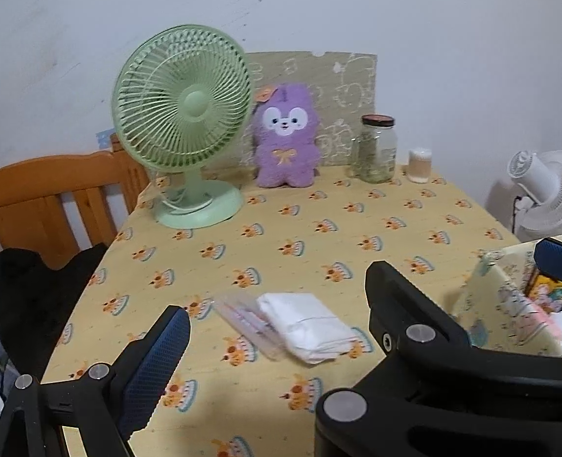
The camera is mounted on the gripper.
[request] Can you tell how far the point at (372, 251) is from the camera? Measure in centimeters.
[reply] 42 cm
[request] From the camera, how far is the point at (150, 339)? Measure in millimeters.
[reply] 91 mm
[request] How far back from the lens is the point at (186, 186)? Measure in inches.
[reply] 21 in
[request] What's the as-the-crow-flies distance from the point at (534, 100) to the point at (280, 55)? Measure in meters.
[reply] 0.79 m
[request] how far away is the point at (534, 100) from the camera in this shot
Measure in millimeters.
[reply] 628 mm
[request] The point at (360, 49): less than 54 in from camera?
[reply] yes
